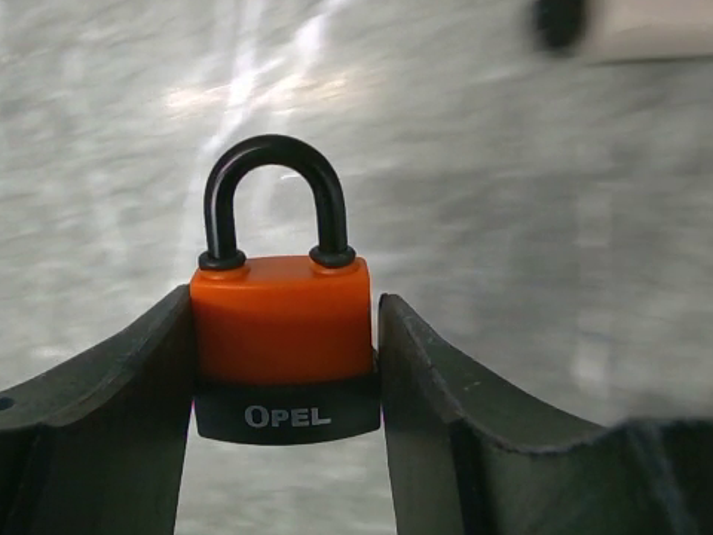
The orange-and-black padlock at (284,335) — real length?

7.1cm

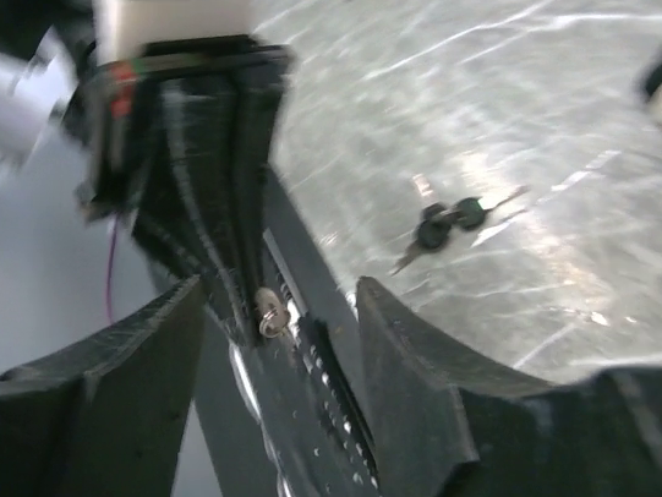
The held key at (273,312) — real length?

2.2cm

